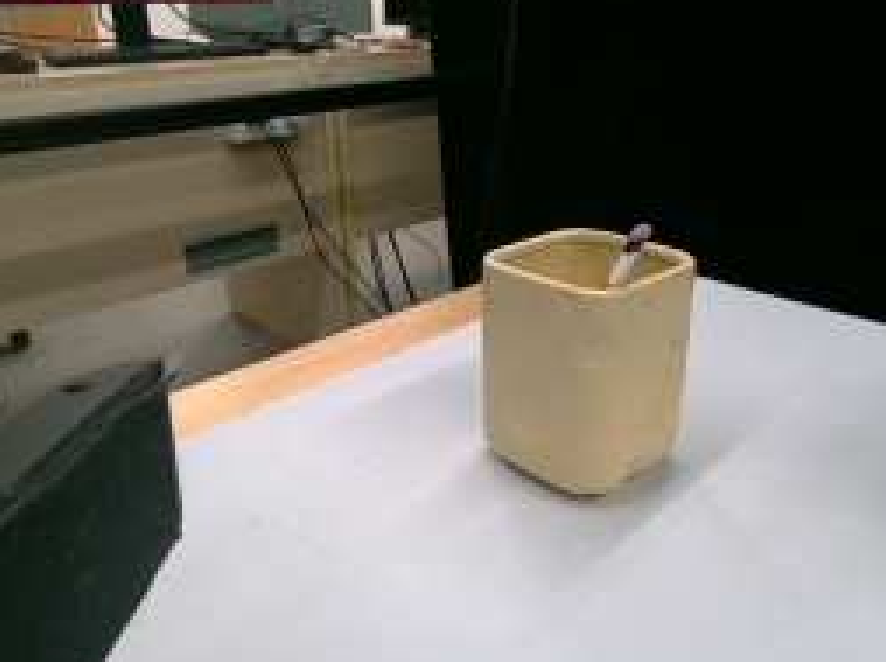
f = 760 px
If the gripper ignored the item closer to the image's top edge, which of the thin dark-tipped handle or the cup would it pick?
the cup
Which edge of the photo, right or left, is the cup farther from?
left
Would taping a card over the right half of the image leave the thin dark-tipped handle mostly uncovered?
no
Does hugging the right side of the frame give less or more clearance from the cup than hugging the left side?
less
